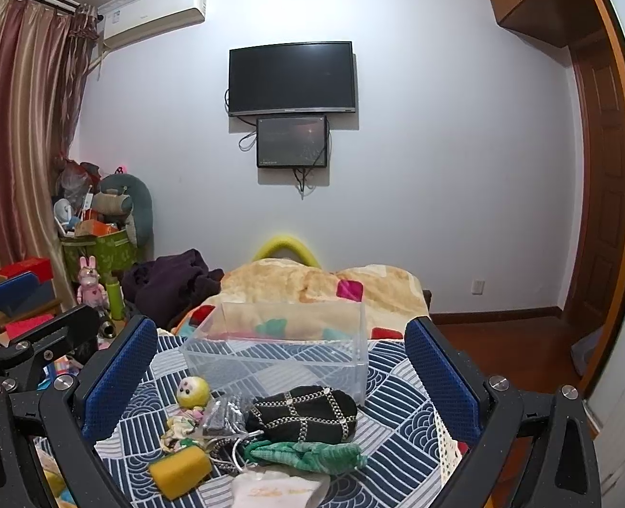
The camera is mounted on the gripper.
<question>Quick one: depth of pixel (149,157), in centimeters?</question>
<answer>166.4 cm.</answer>
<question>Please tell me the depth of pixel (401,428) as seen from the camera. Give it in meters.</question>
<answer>0.296 m.</answer>
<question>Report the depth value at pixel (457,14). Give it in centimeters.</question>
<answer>127.6 cm.</answer>
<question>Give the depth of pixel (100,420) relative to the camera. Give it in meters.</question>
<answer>0.061 m.</answer>
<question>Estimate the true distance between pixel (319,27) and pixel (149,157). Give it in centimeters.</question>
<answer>137.3 cm.</answer>
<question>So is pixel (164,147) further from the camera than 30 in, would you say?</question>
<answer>Yes.</answer>
